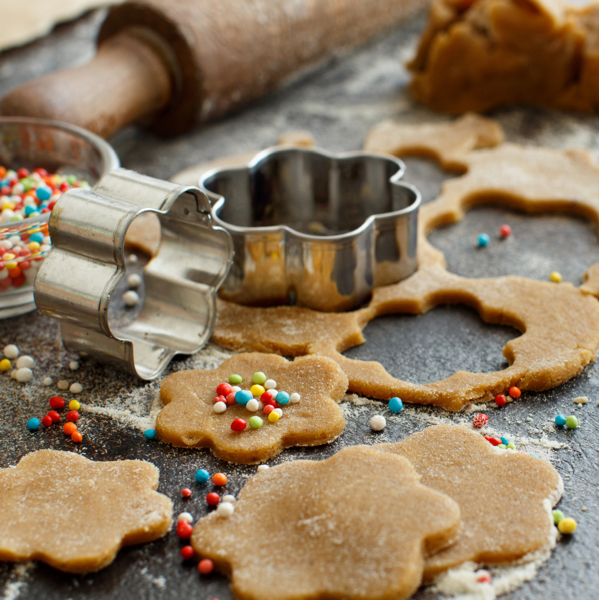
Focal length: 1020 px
Determine whether the raw cookie dough seen at (269, 437) is wider than 10 cm. -> Nope.
